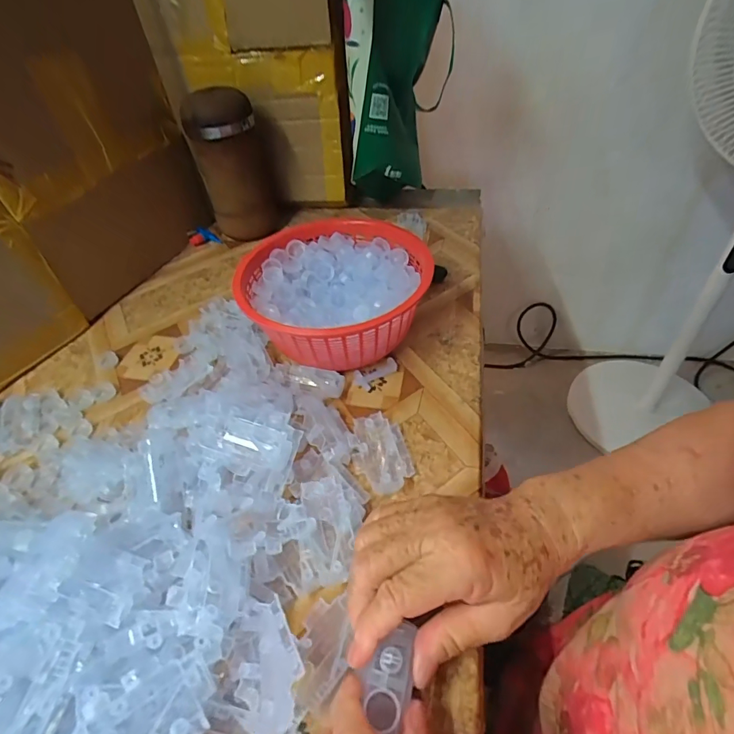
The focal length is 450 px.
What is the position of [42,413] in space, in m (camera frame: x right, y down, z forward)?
(-0.308, 0.044, 0.425)

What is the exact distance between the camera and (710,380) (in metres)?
1.366

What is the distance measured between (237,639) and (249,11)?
726 millimetres

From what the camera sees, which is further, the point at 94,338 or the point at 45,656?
the point at 94,338

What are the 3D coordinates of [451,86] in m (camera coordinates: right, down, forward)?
(0.168, -0.558, 0.892)

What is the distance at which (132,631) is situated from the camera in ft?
0.804

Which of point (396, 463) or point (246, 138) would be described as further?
point (246, 138)

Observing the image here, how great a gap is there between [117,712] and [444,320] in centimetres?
40.4

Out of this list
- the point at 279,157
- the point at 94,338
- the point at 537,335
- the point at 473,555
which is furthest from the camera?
the point at 537,335

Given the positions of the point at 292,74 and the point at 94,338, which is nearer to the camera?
the point at 94,338

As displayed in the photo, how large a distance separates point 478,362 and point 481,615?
0.243m

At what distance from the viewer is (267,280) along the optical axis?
18.05 inches

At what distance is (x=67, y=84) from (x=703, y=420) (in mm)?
662

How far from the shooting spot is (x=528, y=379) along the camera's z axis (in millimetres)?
1461

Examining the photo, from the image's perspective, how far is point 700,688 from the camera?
211 mm

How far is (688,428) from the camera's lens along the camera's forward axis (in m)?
0.324

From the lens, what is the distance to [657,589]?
260 mm

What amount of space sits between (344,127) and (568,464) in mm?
1036

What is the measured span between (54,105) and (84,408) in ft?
1.028

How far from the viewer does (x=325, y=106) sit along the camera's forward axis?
63.5cm

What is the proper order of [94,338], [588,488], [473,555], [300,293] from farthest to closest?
[94,338] → [300,293] → [588,488] → [473,555]

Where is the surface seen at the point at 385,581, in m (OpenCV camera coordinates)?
(0.010, 0.117, 0.245)

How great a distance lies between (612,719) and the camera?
0.258 metres
